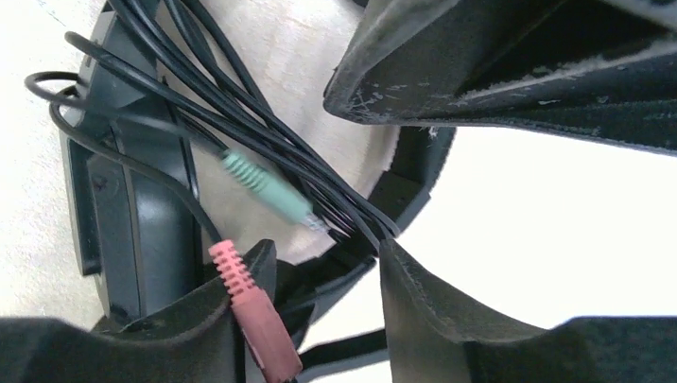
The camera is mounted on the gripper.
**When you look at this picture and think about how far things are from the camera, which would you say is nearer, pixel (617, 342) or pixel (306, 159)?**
pixel (617, 342)

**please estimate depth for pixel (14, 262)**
0.159 m

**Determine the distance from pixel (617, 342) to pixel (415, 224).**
0.229 m

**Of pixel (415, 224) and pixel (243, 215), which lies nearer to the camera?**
pixel (243, 215)

